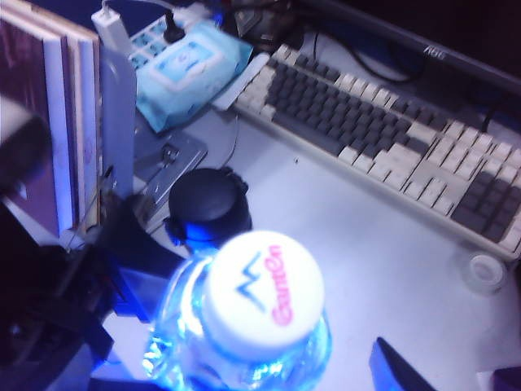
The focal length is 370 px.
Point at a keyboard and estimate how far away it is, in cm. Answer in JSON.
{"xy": [449, 170], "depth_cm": 48.5}
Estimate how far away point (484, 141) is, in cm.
48.8
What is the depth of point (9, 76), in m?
0.343
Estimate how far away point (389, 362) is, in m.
0.086
